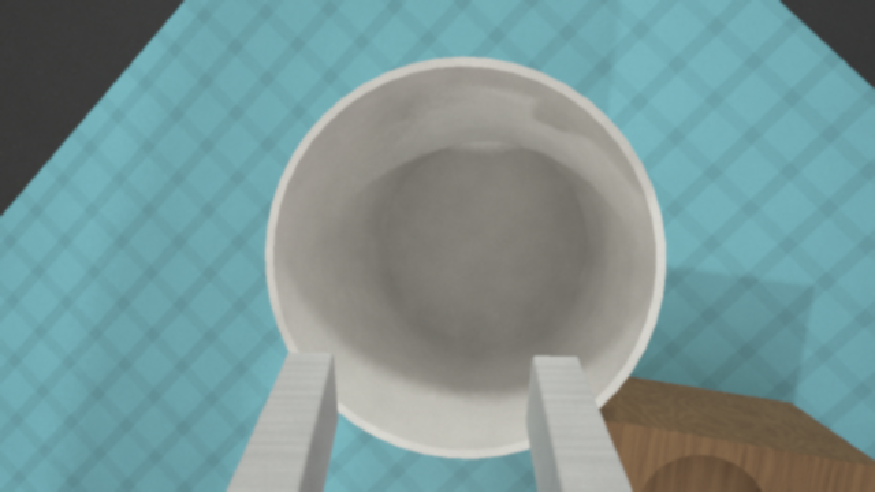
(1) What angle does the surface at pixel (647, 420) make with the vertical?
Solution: roughly 0°
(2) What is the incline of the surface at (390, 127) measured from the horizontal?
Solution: roughly 88°
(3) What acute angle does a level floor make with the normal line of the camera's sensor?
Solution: roughly 82°
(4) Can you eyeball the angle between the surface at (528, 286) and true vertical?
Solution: roughly 90°
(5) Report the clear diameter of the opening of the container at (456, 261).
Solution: roughly 114 millimetres
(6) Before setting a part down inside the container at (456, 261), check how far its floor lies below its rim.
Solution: roughly 132 millimetres
